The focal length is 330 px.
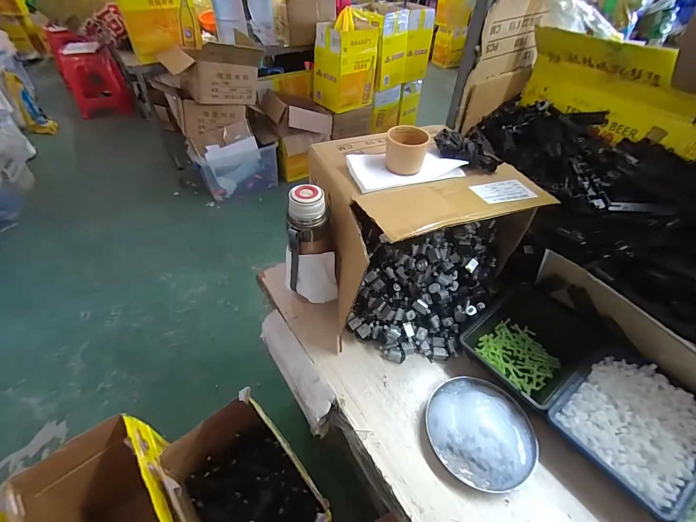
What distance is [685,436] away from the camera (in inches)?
15.48

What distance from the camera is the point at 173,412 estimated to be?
3.729 feet

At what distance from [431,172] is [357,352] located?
0.312 m

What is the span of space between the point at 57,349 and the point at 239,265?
755mm

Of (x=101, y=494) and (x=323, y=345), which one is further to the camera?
(x=101, y=494)

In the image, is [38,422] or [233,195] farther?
[233,195]

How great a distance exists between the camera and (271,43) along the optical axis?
6.119 feet

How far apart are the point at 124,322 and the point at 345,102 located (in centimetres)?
164.7

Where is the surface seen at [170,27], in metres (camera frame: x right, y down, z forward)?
(-0.836, -1.101, 1.545)

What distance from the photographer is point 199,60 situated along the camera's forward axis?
147.3 centimetres

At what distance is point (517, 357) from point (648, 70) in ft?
1.681

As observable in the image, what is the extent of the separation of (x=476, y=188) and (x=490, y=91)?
319 millimetres

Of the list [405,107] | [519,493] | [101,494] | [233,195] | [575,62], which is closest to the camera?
[519,493]

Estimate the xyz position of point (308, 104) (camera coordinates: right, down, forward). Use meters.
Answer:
(-0.240, -0.945, 1.980)

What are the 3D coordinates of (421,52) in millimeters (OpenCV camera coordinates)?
(498, -1407, 2202)

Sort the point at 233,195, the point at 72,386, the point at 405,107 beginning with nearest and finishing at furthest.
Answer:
the point at 72,386, the point at 233,195, the point at 405,107

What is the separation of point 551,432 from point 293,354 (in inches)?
15.43

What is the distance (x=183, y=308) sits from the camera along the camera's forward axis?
4.594ft

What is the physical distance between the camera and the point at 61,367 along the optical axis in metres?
1.212

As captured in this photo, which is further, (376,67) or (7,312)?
(376,67)

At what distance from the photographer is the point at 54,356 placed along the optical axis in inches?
48.58

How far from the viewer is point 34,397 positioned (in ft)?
3.685

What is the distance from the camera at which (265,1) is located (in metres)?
1.690
